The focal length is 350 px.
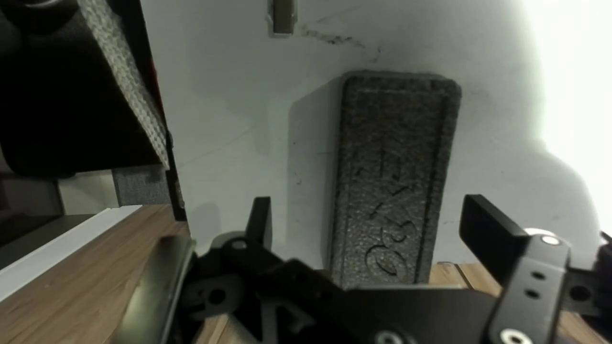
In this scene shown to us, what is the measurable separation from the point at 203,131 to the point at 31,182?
4.491 feet

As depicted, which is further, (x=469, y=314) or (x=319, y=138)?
(x=319, y=138)

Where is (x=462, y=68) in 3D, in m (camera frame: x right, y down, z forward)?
(0.076, -0.051, 0.172)

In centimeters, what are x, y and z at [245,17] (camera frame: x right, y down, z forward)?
(-3.0, -7.8, 17.6)

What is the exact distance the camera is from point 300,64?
179 millimetres

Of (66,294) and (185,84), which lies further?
(66,294)

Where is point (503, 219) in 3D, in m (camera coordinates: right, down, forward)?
(0.075, 0.018, 0.134)

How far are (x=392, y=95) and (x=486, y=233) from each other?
0.231 feet

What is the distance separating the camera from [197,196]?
204mm

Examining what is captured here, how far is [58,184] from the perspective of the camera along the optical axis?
1.252 meters

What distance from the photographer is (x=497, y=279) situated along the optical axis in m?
0.134

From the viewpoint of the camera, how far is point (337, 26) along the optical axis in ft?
0.566

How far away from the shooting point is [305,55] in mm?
177

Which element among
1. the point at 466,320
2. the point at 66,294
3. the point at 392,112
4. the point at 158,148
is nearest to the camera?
the point at 466,320

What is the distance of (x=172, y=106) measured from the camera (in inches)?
7.54

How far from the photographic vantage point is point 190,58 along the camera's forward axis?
0.184 m

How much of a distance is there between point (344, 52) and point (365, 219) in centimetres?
8.4

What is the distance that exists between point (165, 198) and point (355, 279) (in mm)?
1173

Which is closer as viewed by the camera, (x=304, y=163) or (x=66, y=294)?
(x=304, y=163)

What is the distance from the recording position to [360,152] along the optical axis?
0.547ft

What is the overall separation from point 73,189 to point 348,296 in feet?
4.703

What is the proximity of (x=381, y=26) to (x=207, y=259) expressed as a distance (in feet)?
0.438

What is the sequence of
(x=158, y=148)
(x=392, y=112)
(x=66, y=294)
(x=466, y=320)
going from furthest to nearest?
1. (x=66, y=294)
2. (x=158, y=148)
3. (x=392, y=112)
4. (x=466, y=320)
